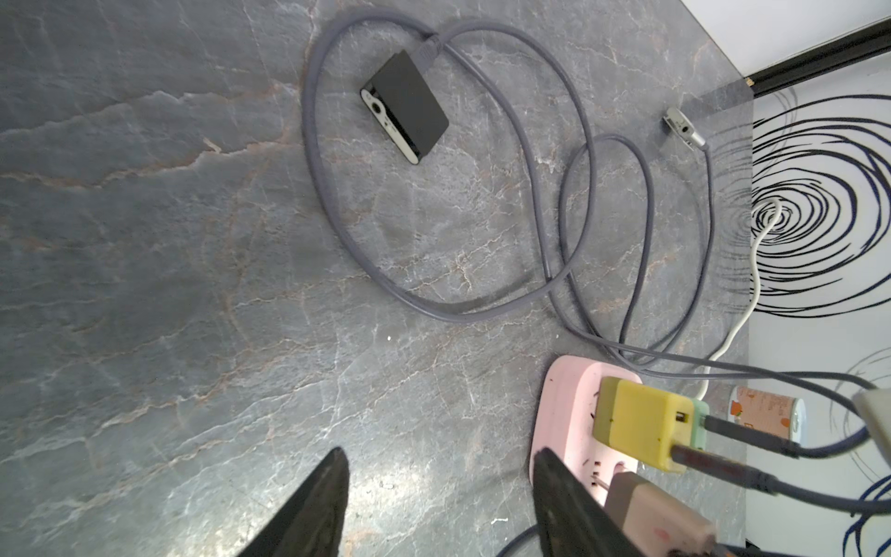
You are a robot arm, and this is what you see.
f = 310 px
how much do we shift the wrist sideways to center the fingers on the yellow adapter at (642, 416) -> The lateral move that lines the hand up with the yellow adapter at (642, 416) is 12.2 cm right.
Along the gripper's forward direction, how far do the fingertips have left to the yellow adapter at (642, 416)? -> The remaining forward travel before the fingers are even with the yellow adapter at (642, 416) is 7.2 cm.
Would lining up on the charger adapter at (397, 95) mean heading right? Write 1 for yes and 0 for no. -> 0
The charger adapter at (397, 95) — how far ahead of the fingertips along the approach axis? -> The gripper's remaining advance to be level with the charger adapter at (397, 95) is 10.8 cm.
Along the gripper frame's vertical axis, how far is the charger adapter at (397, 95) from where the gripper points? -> The TCP, moving up or down in the tool frame to center on the charger adapter at (397, 95), needs to go 9.5 cm up.
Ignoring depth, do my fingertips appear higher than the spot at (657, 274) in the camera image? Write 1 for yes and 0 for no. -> 0.
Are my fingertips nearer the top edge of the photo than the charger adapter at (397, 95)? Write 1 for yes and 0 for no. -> 0.
